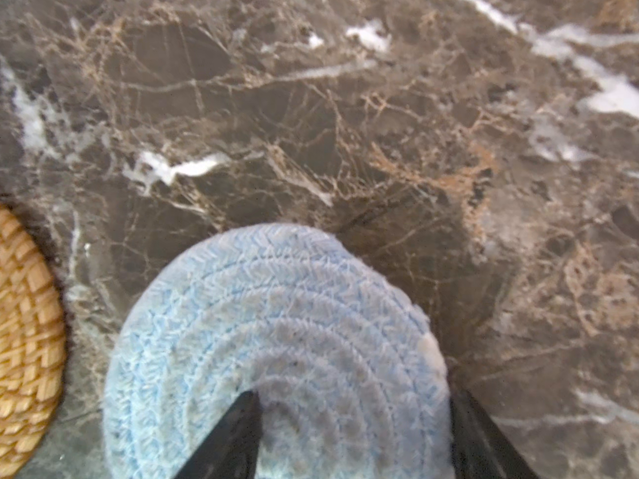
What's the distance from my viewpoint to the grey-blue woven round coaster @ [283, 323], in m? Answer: approximately 0.097 m
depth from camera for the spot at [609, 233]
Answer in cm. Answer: approximately 8.9 cm
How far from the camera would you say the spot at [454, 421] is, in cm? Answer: approximately 8.7 cm
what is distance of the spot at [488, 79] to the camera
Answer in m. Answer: approximately 0.091 m
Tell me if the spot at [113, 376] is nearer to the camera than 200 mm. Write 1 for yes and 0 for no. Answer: 1
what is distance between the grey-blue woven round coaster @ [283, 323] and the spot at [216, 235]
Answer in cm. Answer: approximately 3.2 cm
